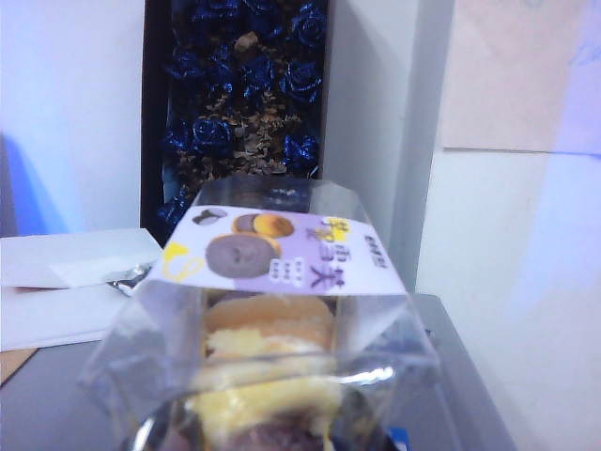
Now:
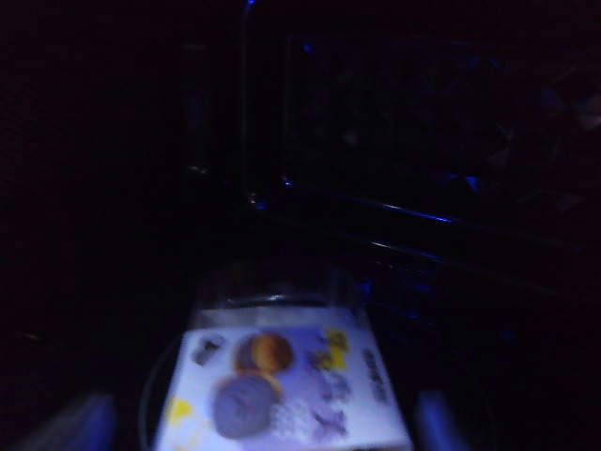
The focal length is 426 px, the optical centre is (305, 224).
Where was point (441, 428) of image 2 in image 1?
on the gripper
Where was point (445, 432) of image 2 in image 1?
on the gripper
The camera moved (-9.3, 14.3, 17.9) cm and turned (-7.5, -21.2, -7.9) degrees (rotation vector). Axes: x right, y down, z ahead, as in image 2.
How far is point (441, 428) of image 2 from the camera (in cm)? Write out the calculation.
Same point in image 1: it moves with the camera, so can't triangulate
Estimated depth ≈ 8.4 cm
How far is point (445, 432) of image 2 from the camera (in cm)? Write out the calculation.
Same point in image 1: it moves with the camera, so can't triangulate
Estimated depth ≈ 8.3 cm
